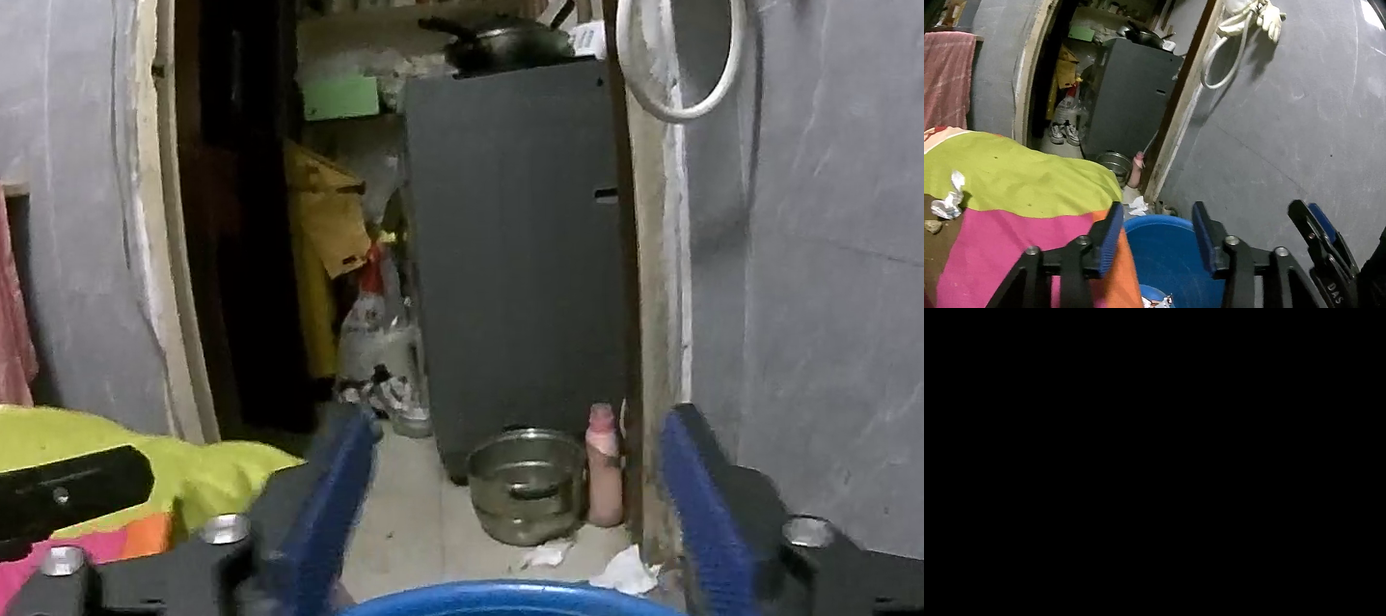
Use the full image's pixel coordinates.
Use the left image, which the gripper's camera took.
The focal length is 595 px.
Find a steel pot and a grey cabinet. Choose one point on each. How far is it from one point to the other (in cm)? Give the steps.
Steel pot: pixel (526, 485), depth ≈ 97.9 cm
Grey cabinet: pixel (525, 273), depth ≈ 115.4 cm
Offset in the image plane ≈ 36.5 cm
Depth offset = 115.4 - 97.9 = 17.5 cm
Total distance = √(offset in the image plane² + depth offset²) = √(36.5² + 17.5²) = 40.5 cm
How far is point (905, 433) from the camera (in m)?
0.462
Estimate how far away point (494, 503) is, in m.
0.983
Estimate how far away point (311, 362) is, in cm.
164.3
